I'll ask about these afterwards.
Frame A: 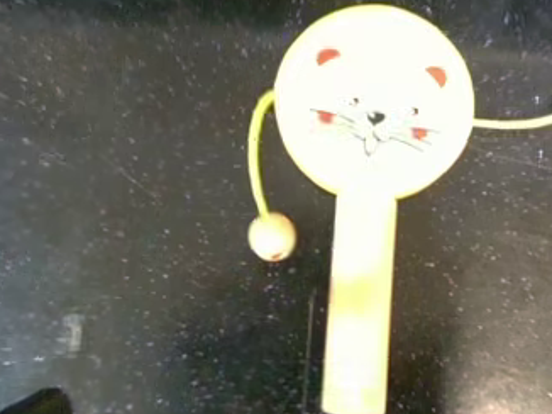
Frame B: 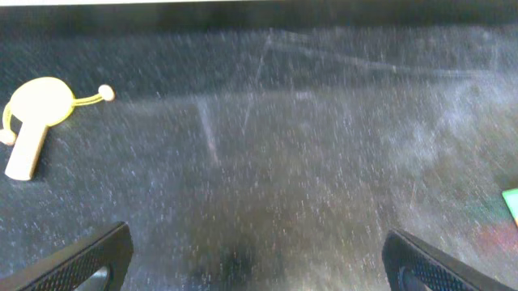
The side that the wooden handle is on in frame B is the left.
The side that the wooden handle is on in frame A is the right.
